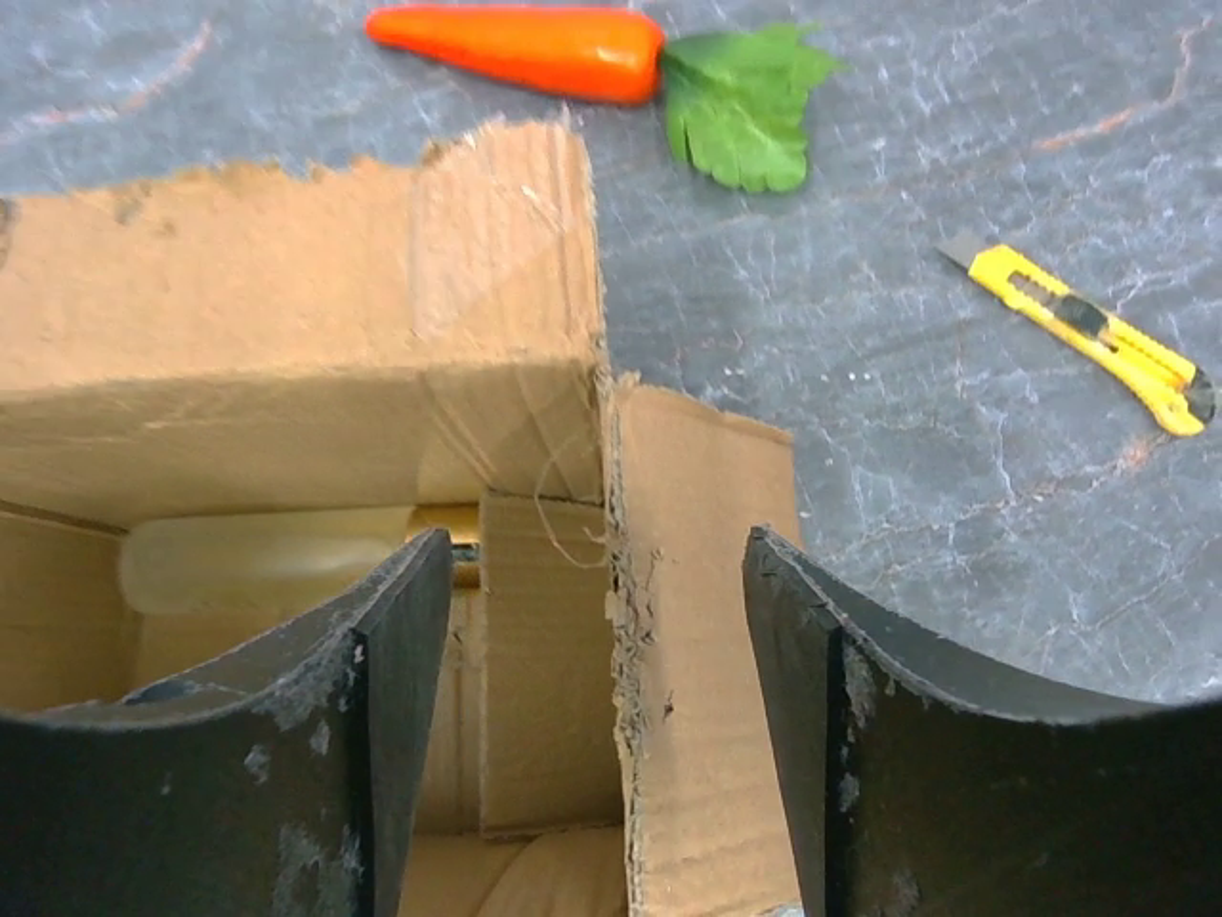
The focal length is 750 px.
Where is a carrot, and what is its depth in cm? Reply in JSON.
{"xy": [579, 52], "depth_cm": 38.2}
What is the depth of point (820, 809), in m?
0.100
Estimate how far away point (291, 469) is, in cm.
27.9
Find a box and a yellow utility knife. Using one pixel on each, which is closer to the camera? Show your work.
Box: pixel (235, 339), depth ≈ 20.7 cm
Yellow utility knife: pixel (1177, 392), depth ≈ 34.5 cm
Comparison: 20.7 < 34.5
Closer: box
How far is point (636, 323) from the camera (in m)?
0.382
